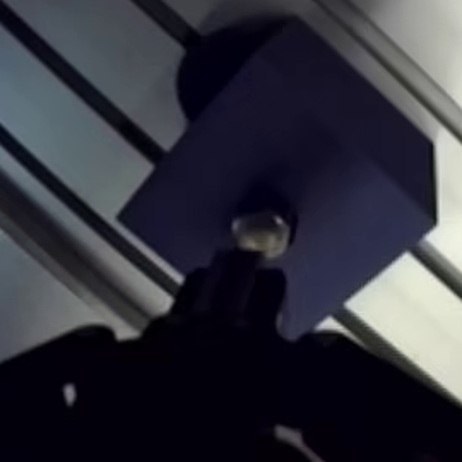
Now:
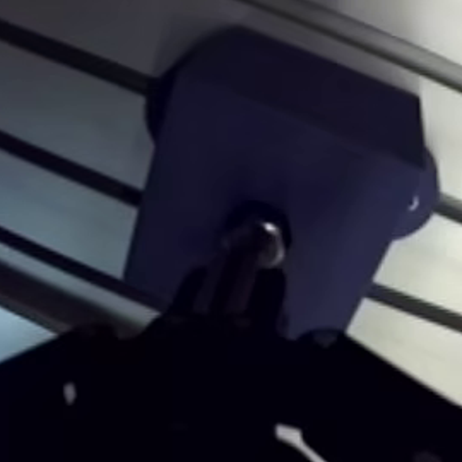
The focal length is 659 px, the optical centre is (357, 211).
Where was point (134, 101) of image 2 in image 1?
[170, 47]
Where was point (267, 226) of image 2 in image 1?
[278, 220]
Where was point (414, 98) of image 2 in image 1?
[430, 143]
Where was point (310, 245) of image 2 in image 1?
[310, 247]
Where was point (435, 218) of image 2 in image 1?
[406, 255]
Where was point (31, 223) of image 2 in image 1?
[19, 120]
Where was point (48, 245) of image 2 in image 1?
[27, 147]
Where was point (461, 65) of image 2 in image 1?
out of view
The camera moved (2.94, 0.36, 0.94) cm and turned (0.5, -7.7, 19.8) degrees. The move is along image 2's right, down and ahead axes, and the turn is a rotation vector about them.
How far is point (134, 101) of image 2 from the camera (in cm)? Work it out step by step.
In image 1: (170, 47)
Lens distortion: too large to triangulate
Depth by eye ≈ 25.0 cm
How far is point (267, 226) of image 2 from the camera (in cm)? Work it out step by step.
In image 1: (278, 220)
Lens distortion: small
Without the rotation = (278, 220) rotated by (-0.5, 7.7, -19.8) degrees = (374, 237)
Parallax in x = 374 − 267 = 107 px
Pixels from centre = 374 − 357 = 17 px
Depth = (focal length × move right − pixels from centre × move ahead) / parallax = (659 × 2.94 − 17 × 0.94) / 107 = (1937.46 − 15.98) / 107 = 1921.48 / 107 = 18.0 cm
